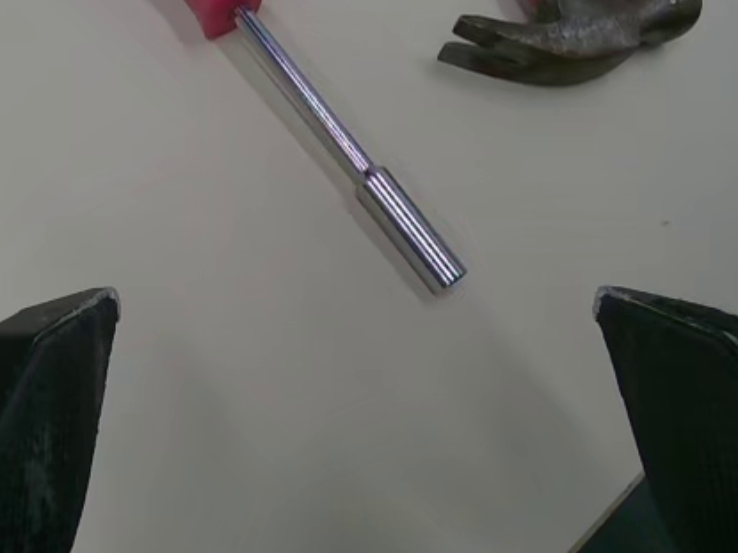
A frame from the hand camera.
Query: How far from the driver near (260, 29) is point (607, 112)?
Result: ~9.9 cm
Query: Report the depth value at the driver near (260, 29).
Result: ~17.6 cm
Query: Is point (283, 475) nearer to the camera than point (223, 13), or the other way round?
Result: point (283, 475)
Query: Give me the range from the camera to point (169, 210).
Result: ~16.3 cm
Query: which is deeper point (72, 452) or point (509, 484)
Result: point (509, 484)
